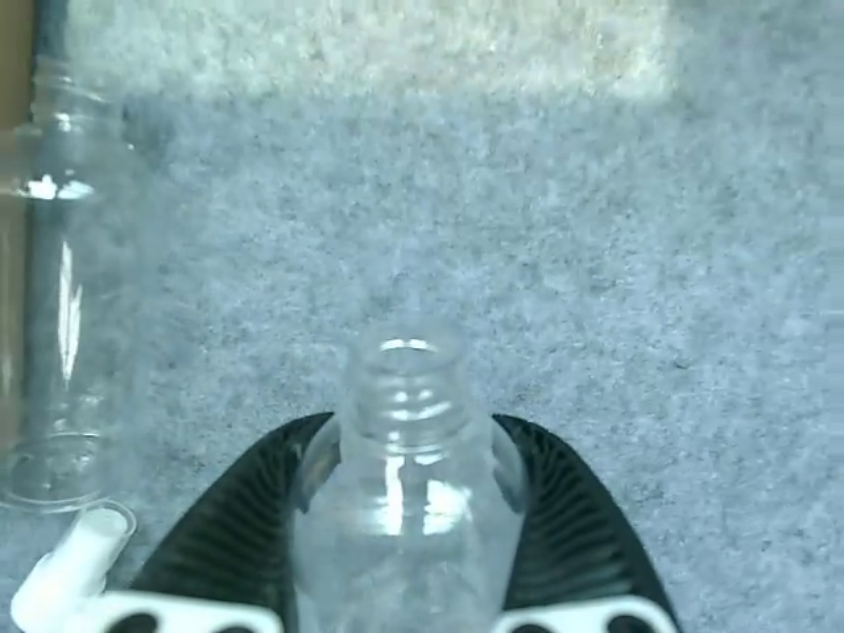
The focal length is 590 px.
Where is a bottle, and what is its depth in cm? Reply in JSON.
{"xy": [71, 178], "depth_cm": 16.8}
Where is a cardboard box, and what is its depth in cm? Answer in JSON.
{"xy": [9, 297], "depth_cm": 15.6}
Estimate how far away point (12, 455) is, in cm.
19.1
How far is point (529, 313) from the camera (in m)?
0.186
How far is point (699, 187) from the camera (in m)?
0.178
